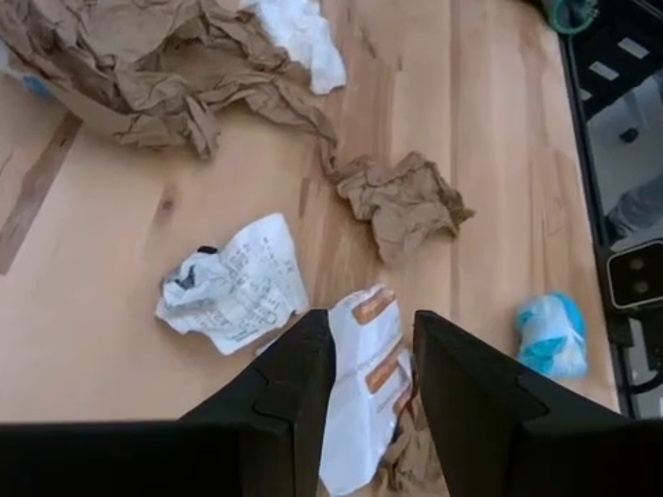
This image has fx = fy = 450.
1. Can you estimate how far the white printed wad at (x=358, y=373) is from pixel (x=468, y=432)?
14.2 centimetres
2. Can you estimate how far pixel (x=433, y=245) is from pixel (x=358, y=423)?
12.9 centimetres
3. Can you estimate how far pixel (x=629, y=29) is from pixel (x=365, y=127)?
51.3 centimetres
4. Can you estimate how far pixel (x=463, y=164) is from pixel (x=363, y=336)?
17.6 centimetres
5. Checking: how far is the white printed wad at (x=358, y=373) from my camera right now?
21.2 centimetres
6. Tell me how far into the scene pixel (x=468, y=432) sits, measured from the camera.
7.3 centimetres
